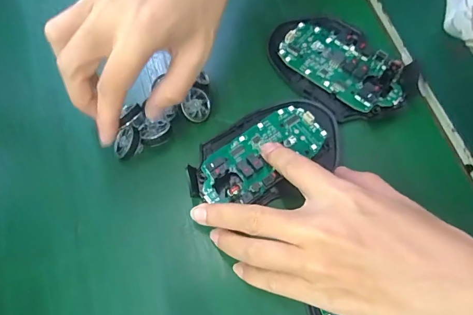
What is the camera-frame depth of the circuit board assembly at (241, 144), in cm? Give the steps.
Edges: (190, 195), (335, 117)
Physical size parallel to the image plane ≈ 11.9 cm
Size in pixels = sqrt((335 - 190)^2 + (195 - 117)^2) = 165 px
Focal length ≈ 370 px
Distance from the camera = focal length * physical size / size in pixels = 370 * 11.9 / 165 = 26.7 cm
